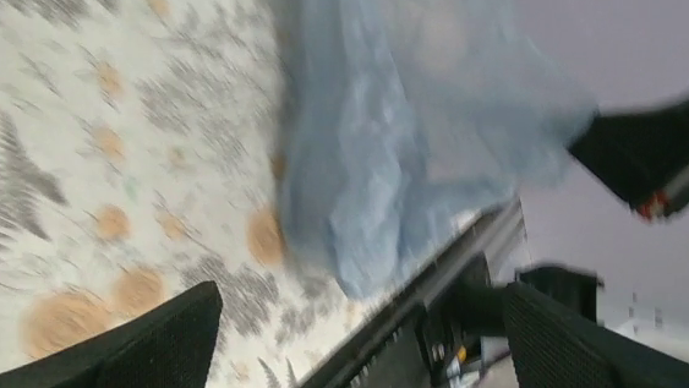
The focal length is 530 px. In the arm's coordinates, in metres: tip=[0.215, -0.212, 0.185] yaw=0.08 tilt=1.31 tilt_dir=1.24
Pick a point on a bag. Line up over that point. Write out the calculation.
Bag: pixel (442, 115)
Spot straight below the gripper: (50, 303)
Offset right in the image: about 0.191 m
Offset up in the image: about 0.136 m
Image right, in the arm's axes = (cos(yaw), sin(yaw)) = (cos(0.08), sin(0.08)) = (0.997, 0.080)
Image up, in the arm's axes = (-sin(yaw), cos(yaw)) = (-0.080, 0.997)
Move = offset right * image right + offset up * image up = 0.191 * (0.997, 0.080) + 0.136 * (-0.080, 0.997) = (0.180, 0.151) m
Target = tip + move = (0.215, -0.212) + (0.180, 0.151) = (0.395, -0.061) m
Distance to move = sqrt(0.180^2 + 0.151^2) = 0.235 m
Lined up before the move (within 0.02 m)? 0.235 >= 0.02, so no
